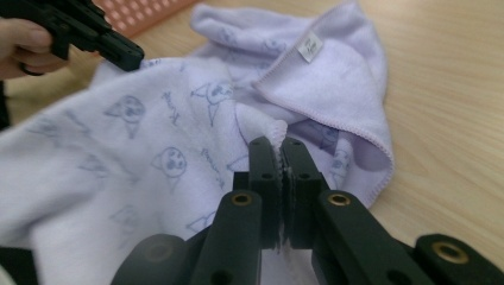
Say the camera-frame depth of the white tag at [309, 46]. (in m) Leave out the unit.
0.230
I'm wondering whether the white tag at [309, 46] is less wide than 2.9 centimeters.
Yes
